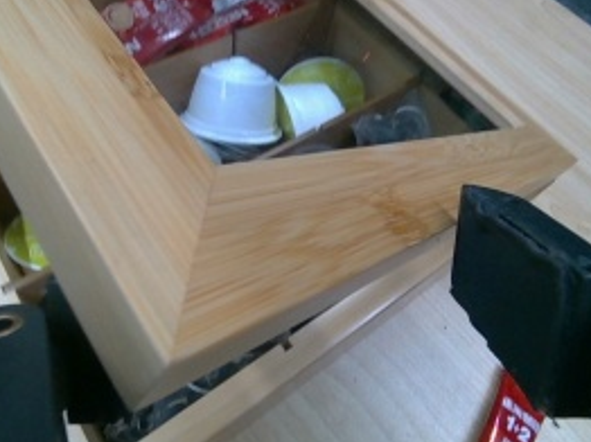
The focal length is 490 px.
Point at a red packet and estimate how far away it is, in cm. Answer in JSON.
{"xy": [515, 420], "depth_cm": 22.8}
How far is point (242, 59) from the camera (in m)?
0.241
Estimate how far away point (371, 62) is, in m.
0.272
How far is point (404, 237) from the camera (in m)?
0.097
